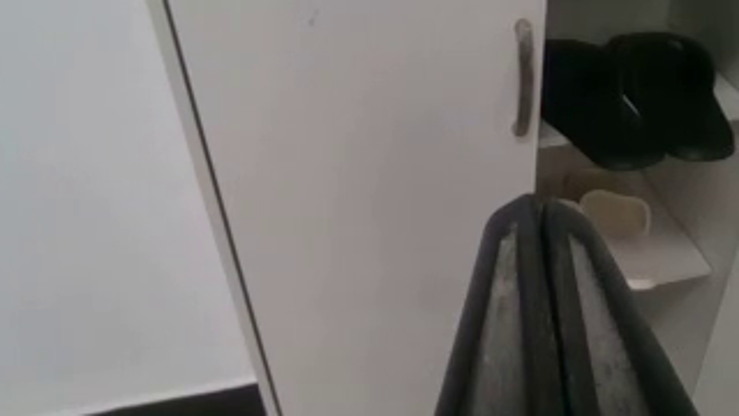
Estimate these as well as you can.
1. What is the depth value of the spot at (227,315)? Tell me briefly.
Around 89.2 centimetres.
2. What is the depth value of the spot at (412,49)? Tell me briefly.
Around 45.6 centimetres.
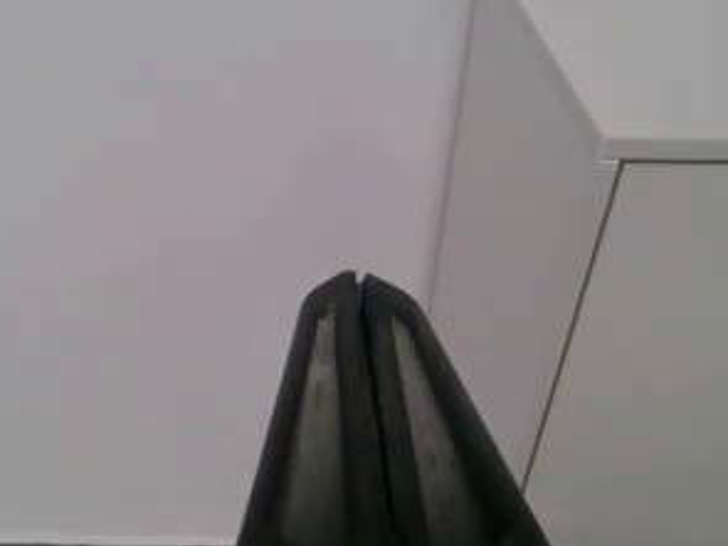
3. What is the depth value of the spot at (240,475)? Tell me briefly.
Around 75.9 centimetres.
4. What is the depth value of the spot at (38,196)? Tell me briefly.
Around 56.9 centimetres.
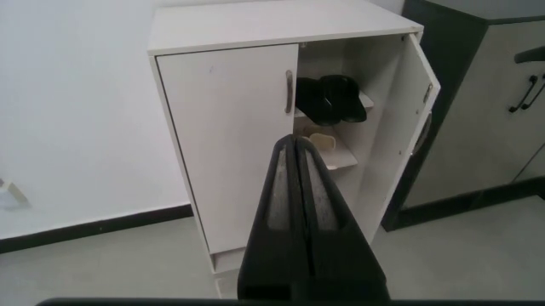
5. What is the depth value of the spot at (67,140)? Tell me briefly.
Around 69.7 centimetres.
6. What is the depth value of the spot at (364,157)? Tell me briefly.
Around 71.0 centimetres.
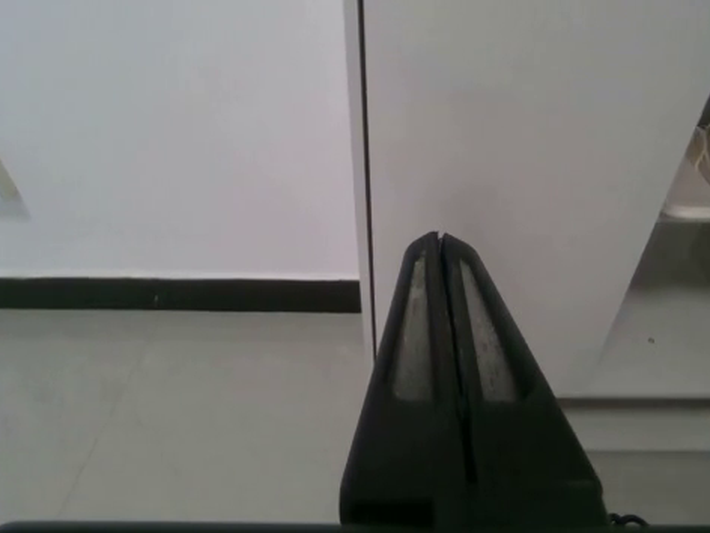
7. What is the depth value of the spot at (620,196)? Tell me briefly.
Around 33.9 centimetres.
8. What is the depth value of the spot at (169,128)? Tell me briefly.
Around 60.2 centimetres.
